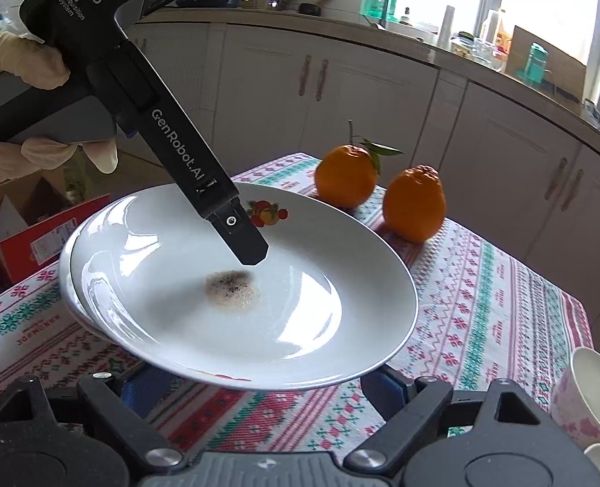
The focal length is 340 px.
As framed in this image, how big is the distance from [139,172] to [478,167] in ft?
4.898

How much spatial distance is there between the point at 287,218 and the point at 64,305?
7.37 inches

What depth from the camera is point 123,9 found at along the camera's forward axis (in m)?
0.117

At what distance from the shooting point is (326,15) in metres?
1.339

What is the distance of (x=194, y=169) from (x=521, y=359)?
348mm

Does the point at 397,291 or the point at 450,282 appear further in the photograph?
the point at 450,282

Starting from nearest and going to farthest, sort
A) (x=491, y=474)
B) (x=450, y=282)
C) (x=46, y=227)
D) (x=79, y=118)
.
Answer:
(x=491, y=474) → (x=79, y=118) → (x=450, y=282) → (x=46, y=227)

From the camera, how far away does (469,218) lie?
1.003 metres

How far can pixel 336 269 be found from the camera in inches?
7.78

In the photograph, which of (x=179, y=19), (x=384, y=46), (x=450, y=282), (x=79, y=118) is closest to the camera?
(x=79, y=118)

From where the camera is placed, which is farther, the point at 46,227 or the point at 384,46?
the point at 384,46

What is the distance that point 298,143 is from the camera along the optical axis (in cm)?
117.7

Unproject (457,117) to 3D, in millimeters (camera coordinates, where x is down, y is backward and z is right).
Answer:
(-375, -896, 465)

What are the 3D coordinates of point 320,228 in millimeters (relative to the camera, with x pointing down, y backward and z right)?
(-10, -217, 13)

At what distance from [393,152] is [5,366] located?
0.440 metres

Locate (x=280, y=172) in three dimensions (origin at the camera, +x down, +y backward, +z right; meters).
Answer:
(-0.104, -0.501, -0.027)

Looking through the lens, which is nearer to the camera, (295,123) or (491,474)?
(491,474)

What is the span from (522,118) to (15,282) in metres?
1.387

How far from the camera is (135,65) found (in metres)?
0.118

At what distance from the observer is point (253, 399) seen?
20.5 centimetres

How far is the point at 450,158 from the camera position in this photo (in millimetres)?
960

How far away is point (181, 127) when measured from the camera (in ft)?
0.426

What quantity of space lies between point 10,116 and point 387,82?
1012mm
